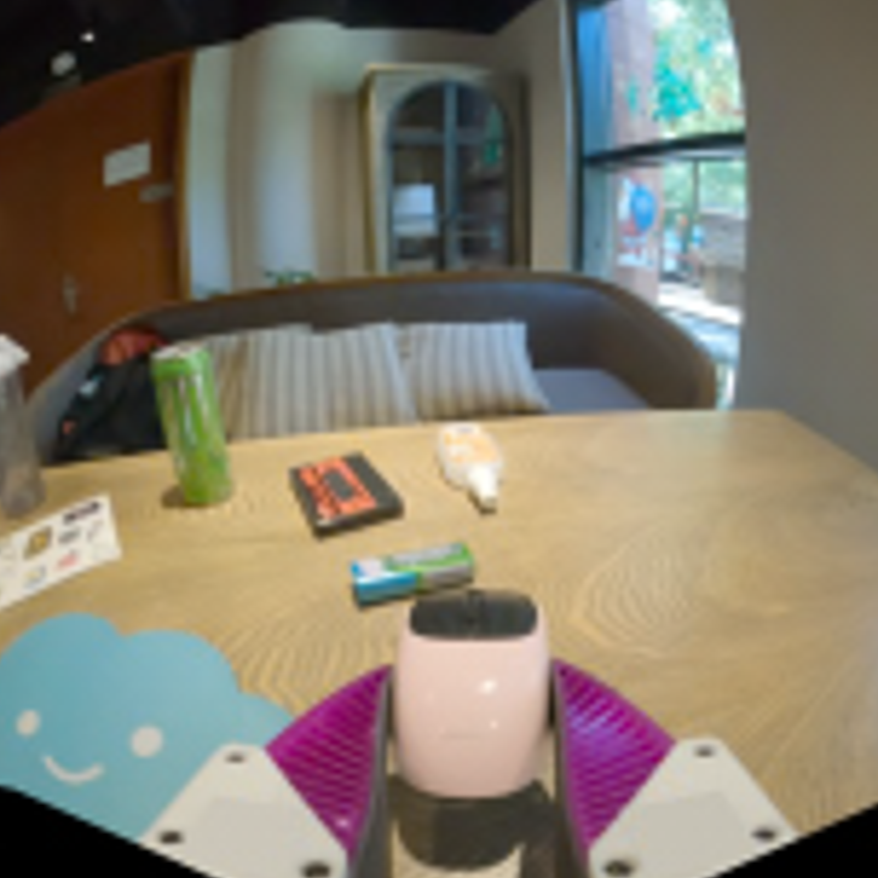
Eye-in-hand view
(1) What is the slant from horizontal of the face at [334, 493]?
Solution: 0 degrees.
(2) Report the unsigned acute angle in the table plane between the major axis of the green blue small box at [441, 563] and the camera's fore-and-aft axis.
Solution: 73 degrees.
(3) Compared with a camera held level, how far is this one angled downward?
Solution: 23 degrees.
